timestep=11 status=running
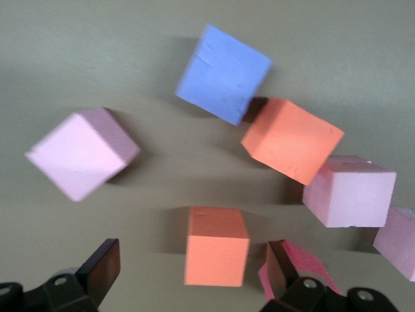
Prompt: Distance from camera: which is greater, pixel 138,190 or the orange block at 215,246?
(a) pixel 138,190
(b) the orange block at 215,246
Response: a

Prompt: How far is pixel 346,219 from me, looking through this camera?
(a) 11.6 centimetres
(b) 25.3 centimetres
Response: b

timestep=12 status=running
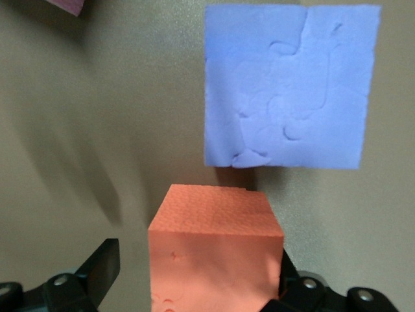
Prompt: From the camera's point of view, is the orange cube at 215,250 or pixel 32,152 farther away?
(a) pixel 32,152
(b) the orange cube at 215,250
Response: a

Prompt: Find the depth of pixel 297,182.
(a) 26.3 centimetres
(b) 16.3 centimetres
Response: b

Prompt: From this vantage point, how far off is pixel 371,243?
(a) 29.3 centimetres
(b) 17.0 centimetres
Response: b

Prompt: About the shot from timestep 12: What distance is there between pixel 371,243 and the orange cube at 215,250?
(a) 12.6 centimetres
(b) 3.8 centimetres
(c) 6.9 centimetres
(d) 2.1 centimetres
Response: a

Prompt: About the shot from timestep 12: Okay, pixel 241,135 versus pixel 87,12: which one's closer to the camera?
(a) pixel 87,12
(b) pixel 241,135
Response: b

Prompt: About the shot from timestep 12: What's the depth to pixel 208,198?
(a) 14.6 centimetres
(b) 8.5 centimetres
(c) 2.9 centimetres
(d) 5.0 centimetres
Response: a

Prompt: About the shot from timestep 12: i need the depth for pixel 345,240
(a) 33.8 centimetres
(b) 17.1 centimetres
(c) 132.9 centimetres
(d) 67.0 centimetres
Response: b

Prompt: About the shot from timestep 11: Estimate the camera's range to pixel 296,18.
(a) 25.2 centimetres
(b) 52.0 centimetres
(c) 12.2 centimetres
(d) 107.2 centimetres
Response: a

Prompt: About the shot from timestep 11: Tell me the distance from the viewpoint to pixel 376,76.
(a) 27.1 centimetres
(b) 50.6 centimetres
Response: a

